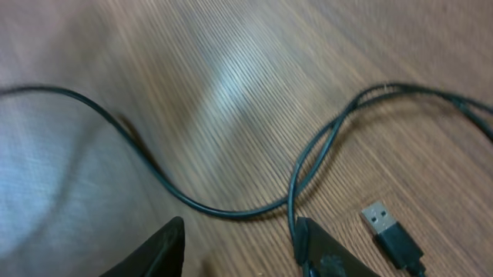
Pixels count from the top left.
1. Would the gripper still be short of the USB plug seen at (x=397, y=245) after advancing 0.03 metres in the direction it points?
No
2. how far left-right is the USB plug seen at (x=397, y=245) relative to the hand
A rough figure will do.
Right by 0.07 metres
